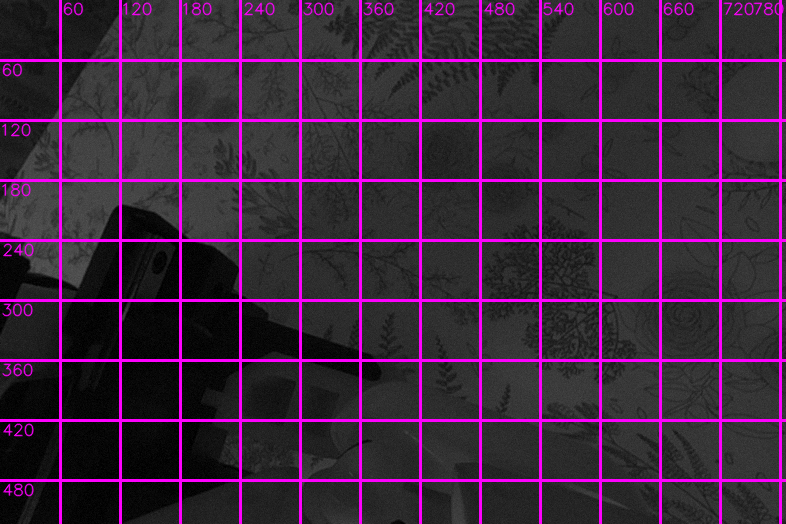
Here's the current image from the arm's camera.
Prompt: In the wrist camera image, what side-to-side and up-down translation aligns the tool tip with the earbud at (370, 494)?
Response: 0.0 in left / 0.3 in down

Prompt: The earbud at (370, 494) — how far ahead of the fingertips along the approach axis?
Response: 0.3 in

